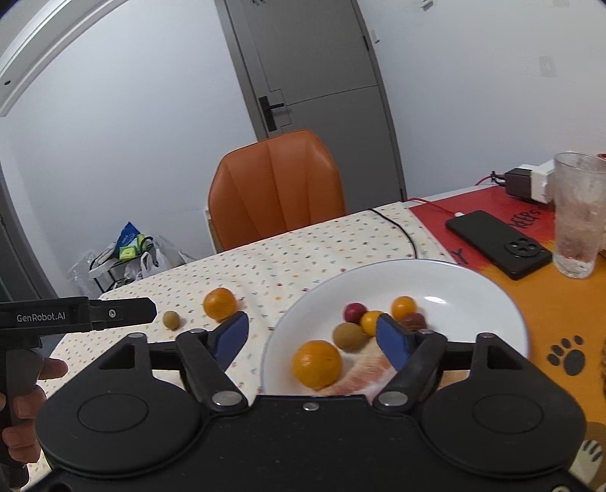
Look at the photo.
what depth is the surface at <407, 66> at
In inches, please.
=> Looks like 46.7 in.
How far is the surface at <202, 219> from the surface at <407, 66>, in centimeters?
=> Somewhere around 167.0 cm.
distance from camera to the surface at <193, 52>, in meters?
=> The surface at <193, 52> sits about 1.425 m away.
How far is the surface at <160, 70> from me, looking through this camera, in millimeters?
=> I'd say 1445 mm.
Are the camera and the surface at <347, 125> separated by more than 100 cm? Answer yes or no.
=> yes
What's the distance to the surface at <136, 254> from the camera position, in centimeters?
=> I'd estimate 177.7 cm.
